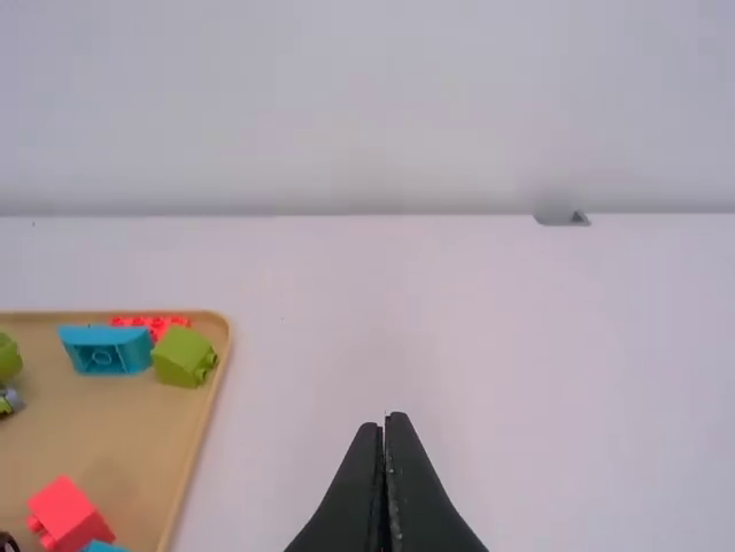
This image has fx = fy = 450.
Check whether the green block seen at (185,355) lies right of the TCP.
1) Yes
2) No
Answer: 2) No
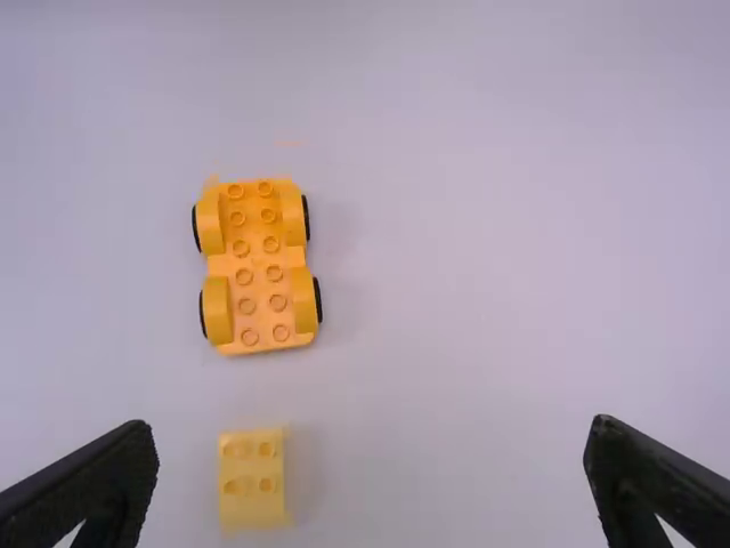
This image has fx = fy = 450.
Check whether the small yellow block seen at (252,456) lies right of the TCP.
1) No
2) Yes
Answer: 1) No
